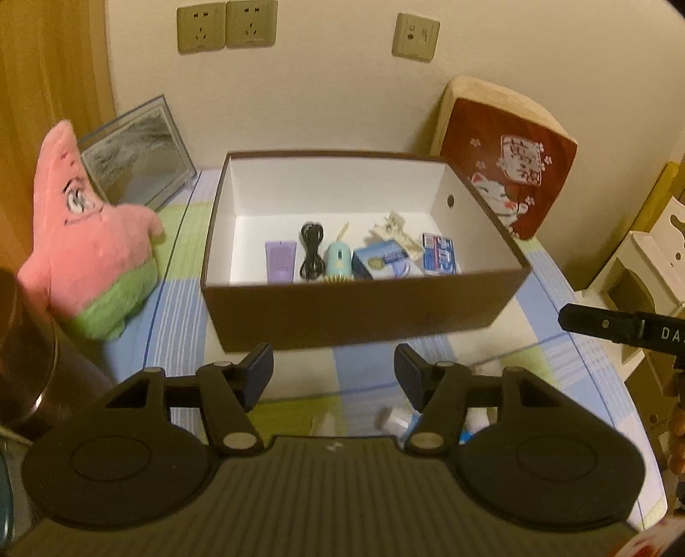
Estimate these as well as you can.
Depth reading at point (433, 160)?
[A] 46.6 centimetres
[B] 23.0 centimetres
[A]
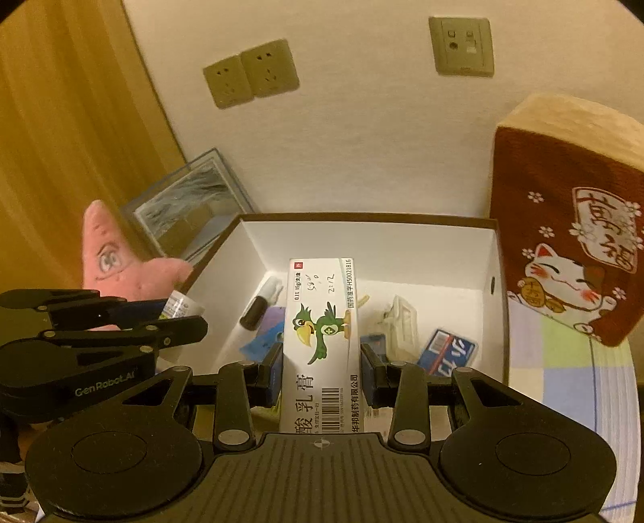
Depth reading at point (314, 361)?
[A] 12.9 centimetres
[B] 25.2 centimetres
[A]
